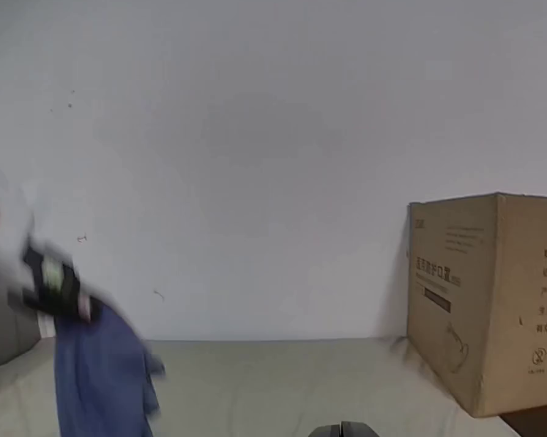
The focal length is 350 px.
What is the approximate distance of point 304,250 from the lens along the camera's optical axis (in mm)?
1211

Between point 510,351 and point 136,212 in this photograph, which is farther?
point 136,212

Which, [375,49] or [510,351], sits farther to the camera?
[375,49]

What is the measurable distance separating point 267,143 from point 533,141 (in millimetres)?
1061

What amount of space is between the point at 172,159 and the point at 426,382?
110.9 centimetres

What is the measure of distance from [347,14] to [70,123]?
115.9cm

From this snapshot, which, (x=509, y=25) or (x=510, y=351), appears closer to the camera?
(x=510, y=351)

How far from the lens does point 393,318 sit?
118.8 centimetres

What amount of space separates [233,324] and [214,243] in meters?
0.299

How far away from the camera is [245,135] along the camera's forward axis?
123.0 cm

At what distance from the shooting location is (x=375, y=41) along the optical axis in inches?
46.89

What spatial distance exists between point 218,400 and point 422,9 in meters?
1.532

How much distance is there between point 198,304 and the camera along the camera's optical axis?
1240 mm

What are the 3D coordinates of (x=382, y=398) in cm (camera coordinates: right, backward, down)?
(24.9, -72.2, 42.8)

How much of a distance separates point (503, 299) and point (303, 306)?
0.746 meters

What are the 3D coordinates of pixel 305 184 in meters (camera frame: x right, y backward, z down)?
(0.109, -1.213, -0.120)

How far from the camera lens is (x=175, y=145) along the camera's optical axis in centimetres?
124.9

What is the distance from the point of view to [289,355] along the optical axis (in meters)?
1.043

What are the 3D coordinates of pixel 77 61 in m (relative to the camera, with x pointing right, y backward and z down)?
(-0.855, -1.281, -0.685)

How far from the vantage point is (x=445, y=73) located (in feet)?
3.826

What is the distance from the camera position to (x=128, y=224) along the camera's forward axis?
1263 mm
